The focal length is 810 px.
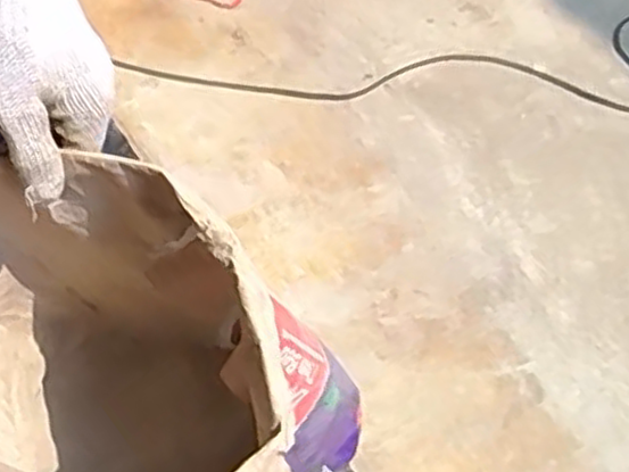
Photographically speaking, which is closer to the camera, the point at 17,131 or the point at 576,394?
the point at 17,131

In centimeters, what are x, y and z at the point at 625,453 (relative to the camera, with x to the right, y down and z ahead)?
(37.0, 26.7, 103.7)

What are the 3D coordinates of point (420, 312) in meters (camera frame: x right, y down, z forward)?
(0.132, 0.102, 1.085)

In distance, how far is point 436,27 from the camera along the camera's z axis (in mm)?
1394

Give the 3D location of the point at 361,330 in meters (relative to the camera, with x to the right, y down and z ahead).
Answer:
(0.054, 0.121, 1.037)

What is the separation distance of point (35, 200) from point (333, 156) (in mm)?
755

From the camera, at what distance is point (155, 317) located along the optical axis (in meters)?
0.732

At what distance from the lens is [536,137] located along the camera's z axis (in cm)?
132.5

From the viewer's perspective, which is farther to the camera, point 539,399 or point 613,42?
point 613,42

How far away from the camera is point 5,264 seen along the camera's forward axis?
60.4 centimetres

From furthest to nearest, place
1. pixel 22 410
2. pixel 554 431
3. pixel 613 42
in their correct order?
pixel 613 42
pixel 554 431
pixel 22 410

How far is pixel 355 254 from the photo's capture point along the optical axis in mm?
1107

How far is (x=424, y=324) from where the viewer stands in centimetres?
107.3

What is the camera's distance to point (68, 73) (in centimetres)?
42.8

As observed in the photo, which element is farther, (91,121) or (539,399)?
(539,399)

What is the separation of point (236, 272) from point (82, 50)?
0.149 metres

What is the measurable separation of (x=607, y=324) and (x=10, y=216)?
0.865 metres

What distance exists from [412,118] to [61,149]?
902 mm

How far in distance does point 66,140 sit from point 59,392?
406 mm

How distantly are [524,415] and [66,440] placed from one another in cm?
55.7

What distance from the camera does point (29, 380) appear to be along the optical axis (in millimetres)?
726

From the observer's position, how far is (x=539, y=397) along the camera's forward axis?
1050 mm

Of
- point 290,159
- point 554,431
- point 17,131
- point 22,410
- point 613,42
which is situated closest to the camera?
point 17,131
